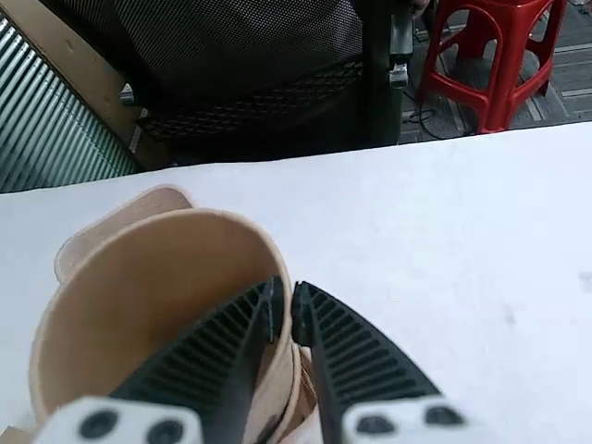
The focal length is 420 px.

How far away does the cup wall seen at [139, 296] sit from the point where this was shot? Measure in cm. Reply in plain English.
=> As far as I can tell, the cup wall seen at [139, 296] is 18.0 centimeters from the camera.
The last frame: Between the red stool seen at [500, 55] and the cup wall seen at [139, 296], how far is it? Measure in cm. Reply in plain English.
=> Taking depth into account, the cup wall seen at [139, 296] and the red stool seen at [500, 55] are 120.4 centimeters apart.
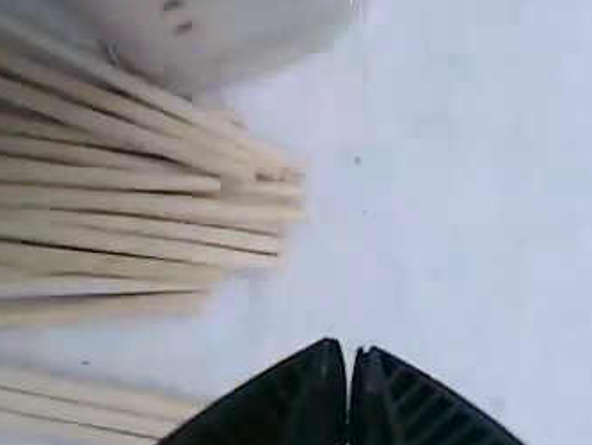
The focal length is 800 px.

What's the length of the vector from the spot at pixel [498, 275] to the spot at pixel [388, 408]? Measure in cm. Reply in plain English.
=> The straight-line distance between the spot at pixel [498, 275] and the spot at pixel [388, 408] is 12.1 centimeters.
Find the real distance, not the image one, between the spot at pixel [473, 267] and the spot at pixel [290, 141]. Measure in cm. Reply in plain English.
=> In the real scene, the spot at pixel [473, 267] and the spot at pixel [290, 141] are separated by 6.3 centimeters, point to point.
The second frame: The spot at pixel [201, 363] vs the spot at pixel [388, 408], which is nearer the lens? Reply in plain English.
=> Of the spot at pixel [201, 363] and the spot at pixel [388, 408], the camera is closer to the spot at pixel [388, 408].
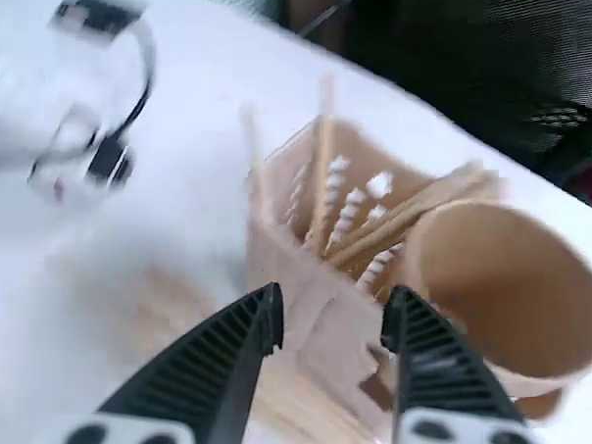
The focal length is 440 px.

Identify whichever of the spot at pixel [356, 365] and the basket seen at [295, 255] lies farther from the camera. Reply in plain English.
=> In terms of distance to the camera, between the spot at pixel [356, 365] and the basket seen at [295, 255] the larger belongs to the spot at pixel [356, 365].
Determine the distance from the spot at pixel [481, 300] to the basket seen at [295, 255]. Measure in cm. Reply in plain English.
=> As the crow flies, the spot at pixel [481, 300] to the basket seen at [295, 255] is 10.1 centimeters.
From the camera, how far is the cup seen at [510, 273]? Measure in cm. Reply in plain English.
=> The camera sees the cup seen at [510, 273] at a depth of 19.8 centimeters.
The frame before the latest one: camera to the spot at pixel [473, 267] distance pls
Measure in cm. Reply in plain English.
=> The camera sees the spot at pixel [473, 267] at a depth of 22.6 centimeters.
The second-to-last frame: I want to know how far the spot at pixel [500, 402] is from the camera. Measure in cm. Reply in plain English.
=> The camera sees the spot at pixel [500, 402] at a depth of 22.1 centimeters.
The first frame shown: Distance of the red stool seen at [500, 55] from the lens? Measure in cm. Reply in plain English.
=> The red stool seen at [500, 55] lies at roughly 111.5 centimeters from the camera.
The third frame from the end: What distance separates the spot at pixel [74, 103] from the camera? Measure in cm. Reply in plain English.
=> The distance between the lens and the spot at pixel [74, 103] is 104.3 centimeters.
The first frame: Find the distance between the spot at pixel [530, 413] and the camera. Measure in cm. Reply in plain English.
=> The spot at pixel [530, 413] lies at roughly 27.6 centimeters from the camera.
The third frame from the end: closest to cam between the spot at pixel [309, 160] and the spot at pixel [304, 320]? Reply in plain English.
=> In the depth comparison of the spot at pixel [309, 160] and the spot at pixel [304, 320], the closer one is the spot at pixel [304, 320].
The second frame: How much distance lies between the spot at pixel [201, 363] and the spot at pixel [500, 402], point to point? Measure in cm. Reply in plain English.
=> The vector from the spot at pixel [201, 363] to the spot at pixel [500, 402] has a length of 8.4 centimeters.
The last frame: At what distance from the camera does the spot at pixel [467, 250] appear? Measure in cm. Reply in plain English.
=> Looking through the camera, the spot at pixel [467, 250] is about 20.3 centimeters away.
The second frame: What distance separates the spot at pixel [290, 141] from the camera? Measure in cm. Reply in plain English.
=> Seen from the camera, the spot at pixel [290, 141] lies at a depth of 22.9 centimeters.
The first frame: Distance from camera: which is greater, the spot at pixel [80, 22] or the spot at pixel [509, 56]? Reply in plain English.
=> Between the spot at pixel [80, 22] and the spot at pixel [509, 56], the greater distance from the camera belongs to the spot at pixel [509, 56].
